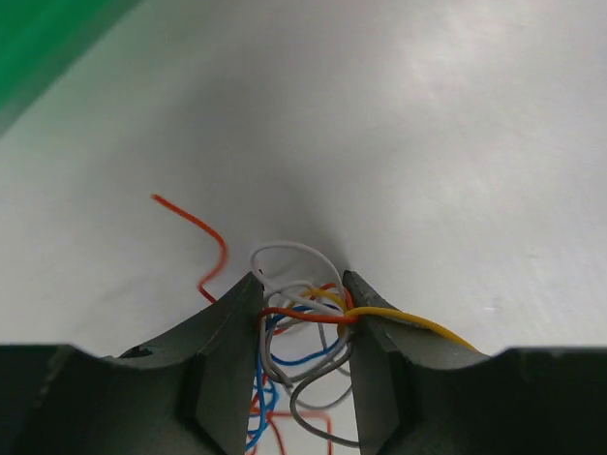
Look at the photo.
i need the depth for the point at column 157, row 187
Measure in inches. 5.6
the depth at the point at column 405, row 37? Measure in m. 0.111
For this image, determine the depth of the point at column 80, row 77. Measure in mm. 127
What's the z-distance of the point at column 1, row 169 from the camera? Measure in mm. 146
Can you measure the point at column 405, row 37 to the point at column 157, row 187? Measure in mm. 98
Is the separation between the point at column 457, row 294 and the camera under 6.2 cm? no
